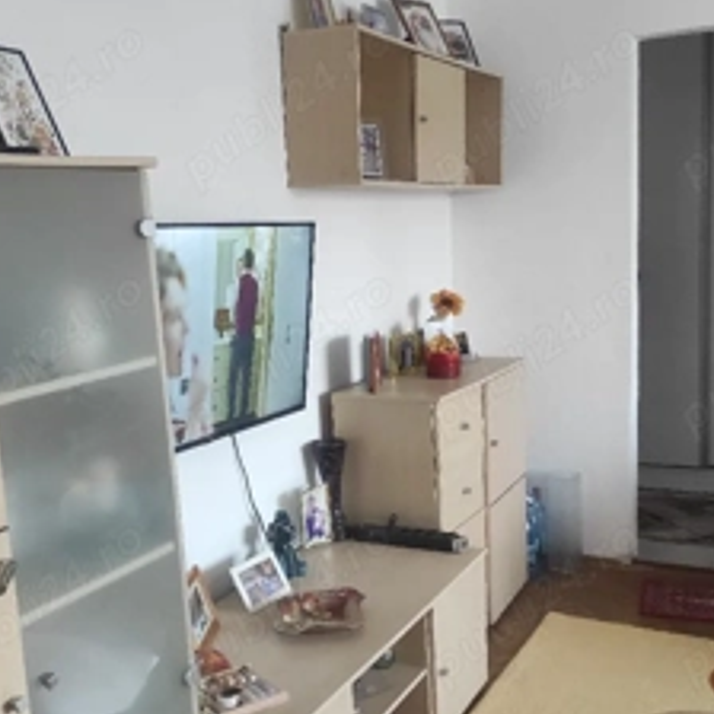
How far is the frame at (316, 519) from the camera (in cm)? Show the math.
Edges: (314, 485), (318, 546)
Actual size ≈ 19.3 cm
Apparent size = √((318 - 314)² + (546 - 485)²) = 61 px
Focal length ≈ 920 px
Depth = focal length · actual size / apparent size = 920 · 19.3 / 61 = 291.1 cm
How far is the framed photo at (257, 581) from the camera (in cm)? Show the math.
Edges: (248, 558), (271, 604)
Actual size ≈ 14.3 cm
Apparent size = √((271 - 248)² + (604 - 558)²) = 51 px
Depth = focal length · actual size / apparent size = 920 · 14.3 / 51 = 258.0 cm
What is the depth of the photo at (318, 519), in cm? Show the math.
Edges: (315, 484), (320, 545)
Actual size ≈ 19.4 cm
Apparent size = √((320 - 315)² + (545 - 484)²) = 61 px
Depth = focal length · actual size / apparent size = 920 · 19.4 / 61 = 292.6 cm
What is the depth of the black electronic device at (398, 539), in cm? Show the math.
Edges: (344, 529), (468, 544)
Actual size ≈ 39.5 cm
Apparent size = √((468 - 344)² + (544 - 529)²) = 125 px
Depth = focal length · actual size / apparent size = 920 · 39.5 / 125 = 290.7 cm
